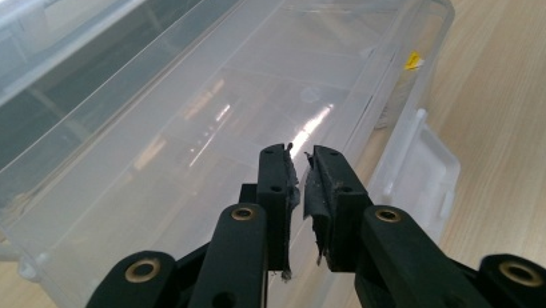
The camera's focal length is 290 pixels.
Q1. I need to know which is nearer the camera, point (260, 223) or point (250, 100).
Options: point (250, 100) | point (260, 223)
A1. point (260, 223)

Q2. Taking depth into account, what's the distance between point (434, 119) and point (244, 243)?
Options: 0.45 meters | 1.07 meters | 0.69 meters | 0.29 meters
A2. 0.29 meters

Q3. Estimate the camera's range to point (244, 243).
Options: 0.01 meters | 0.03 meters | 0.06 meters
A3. 0.06 meters

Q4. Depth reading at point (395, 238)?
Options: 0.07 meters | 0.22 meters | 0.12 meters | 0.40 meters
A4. 0.07 meters

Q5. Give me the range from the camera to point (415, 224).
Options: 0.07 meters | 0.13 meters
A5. 0.07 meters

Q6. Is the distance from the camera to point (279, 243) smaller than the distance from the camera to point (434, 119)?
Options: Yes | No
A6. Yes

